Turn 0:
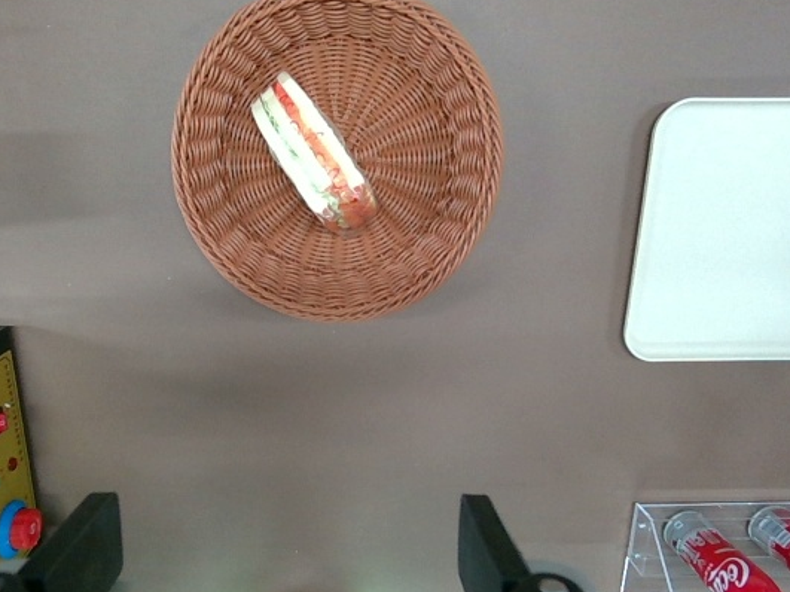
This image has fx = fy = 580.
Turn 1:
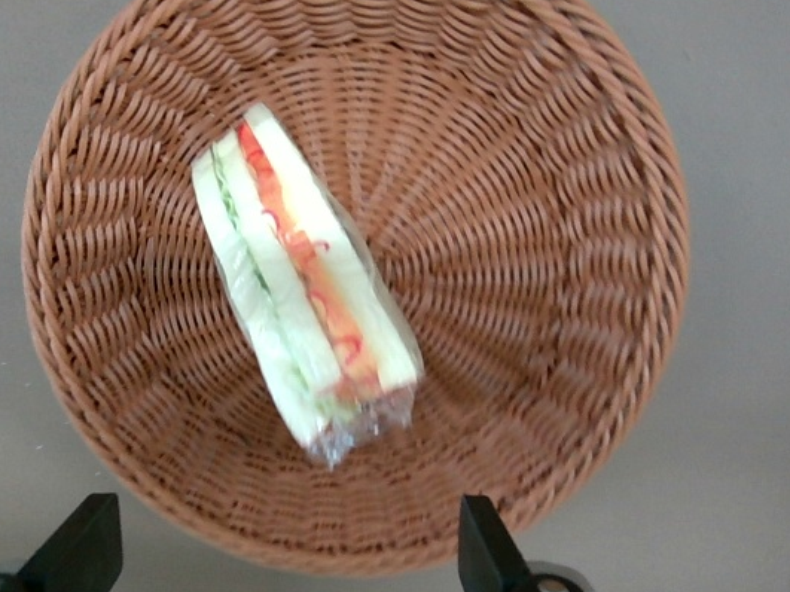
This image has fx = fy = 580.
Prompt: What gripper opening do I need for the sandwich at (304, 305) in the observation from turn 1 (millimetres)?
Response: 55mm.

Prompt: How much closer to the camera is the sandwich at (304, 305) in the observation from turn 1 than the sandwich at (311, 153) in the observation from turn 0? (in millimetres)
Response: 261mm.

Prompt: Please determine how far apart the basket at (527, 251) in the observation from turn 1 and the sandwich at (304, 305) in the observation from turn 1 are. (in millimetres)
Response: 142mm.

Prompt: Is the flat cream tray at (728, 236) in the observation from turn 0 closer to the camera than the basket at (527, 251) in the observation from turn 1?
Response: Nope.

